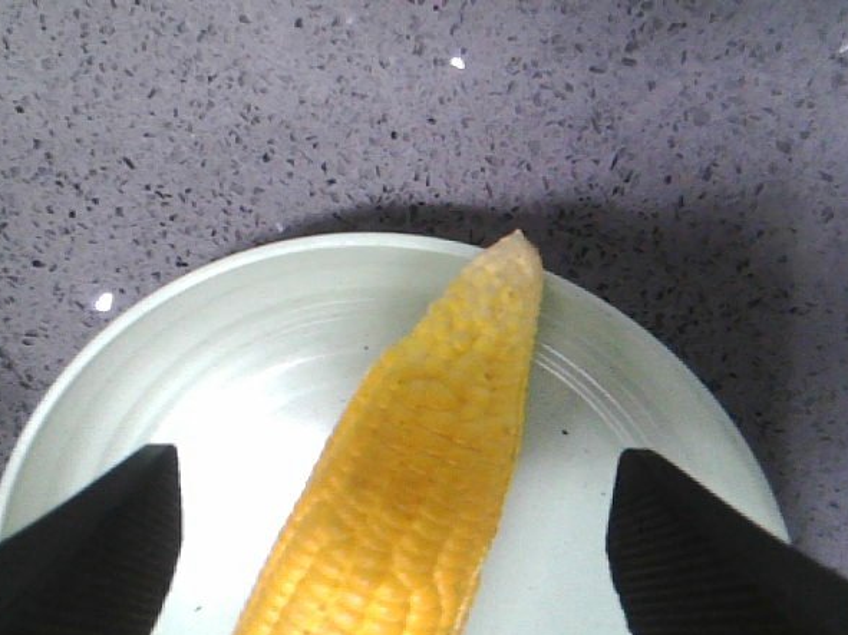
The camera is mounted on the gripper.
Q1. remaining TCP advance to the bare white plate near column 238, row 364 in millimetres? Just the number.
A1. 66

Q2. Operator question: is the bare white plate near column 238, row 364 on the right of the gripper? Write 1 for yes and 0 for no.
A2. 0

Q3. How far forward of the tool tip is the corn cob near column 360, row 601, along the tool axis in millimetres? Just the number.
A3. 12

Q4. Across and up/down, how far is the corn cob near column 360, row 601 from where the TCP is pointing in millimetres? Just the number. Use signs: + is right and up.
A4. [-8, -32]

